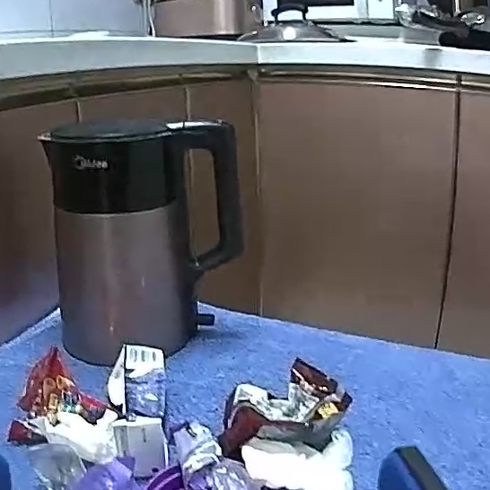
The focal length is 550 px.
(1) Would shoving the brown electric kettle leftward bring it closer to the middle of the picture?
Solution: No
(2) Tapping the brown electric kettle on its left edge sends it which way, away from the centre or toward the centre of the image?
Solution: Toward the centre
